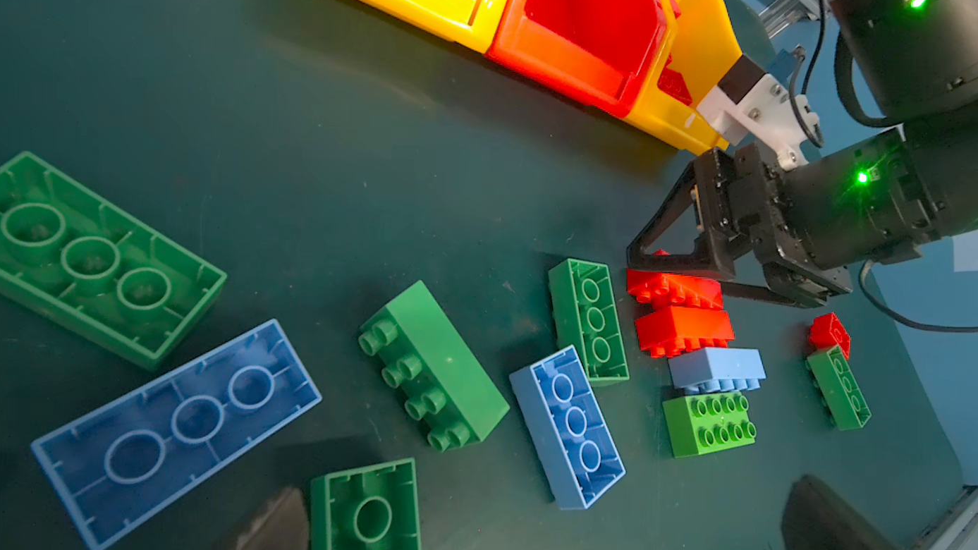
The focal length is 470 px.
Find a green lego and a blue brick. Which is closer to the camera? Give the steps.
Green lego: at (579, 281), depth ~ 26.6 cm
Blue brick: at (128, 457), depth ~ 13.1 cm
Comparison: 13.1 < 26.6
Answer: blue brick
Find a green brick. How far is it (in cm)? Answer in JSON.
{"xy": [29, 234], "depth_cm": 13.9}
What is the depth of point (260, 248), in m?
0.190
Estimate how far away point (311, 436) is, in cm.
17.6
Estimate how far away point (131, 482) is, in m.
0.125
